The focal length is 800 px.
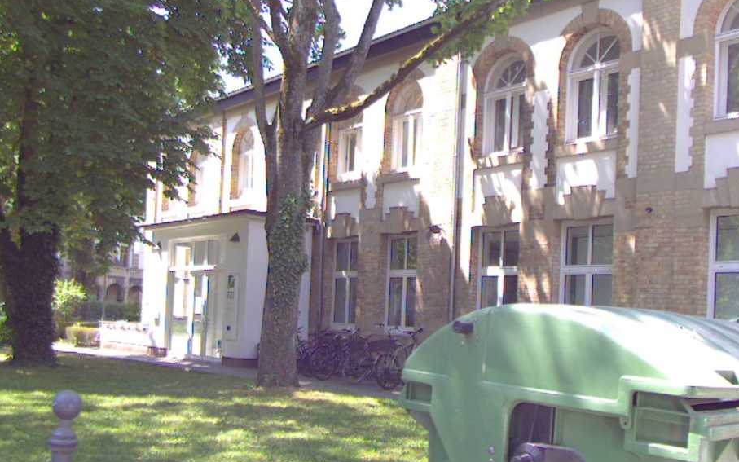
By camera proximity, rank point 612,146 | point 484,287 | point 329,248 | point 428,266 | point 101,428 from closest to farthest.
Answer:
point 101,428
point 612,146
point 428,266
point 484,287
point 329,248

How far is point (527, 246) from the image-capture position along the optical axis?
15.7 meters

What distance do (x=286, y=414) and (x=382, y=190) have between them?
35.2 ft

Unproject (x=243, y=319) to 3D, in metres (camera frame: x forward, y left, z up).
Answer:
(19.74, 3.15, -2.11)

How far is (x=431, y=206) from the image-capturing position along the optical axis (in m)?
17.7

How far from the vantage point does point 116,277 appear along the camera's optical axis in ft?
239

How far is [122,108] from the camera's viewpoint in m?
14.1

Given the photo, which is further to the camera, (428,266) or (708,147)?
(428,266)

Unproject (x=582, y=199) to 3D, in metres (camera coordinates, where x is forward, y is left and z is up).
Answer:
(14.80, -3.87, 0.54)

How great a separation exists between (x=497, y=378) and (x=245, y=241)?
58.6ft

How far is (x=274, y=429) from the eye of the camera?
7.85m

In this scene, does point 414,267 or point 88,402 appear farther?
point 414,267

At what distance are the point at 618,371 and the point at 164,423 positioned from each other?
671 centimetres

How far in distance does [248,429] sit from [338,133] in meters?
14.0

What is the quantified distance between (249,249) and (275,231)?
7878mm

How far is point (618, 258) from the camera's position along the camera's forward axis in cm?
1421

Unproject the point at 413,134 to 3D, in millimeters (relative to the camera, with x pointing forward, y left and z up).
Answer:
(19237, -1026, 2162)

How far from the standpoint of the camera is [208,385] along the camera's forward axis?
1117 cm

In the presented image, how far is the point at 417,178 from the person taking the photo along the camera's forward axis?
18.3m

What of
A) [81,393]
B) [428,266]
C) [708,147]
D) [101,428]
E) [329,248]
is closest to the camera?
[101,428]

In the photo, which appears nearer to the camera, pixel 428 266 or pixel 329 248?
pixel 428 266

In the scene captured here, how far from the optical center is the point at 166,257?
23248mm

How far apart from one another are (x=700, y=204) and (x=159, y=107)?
9.70 m
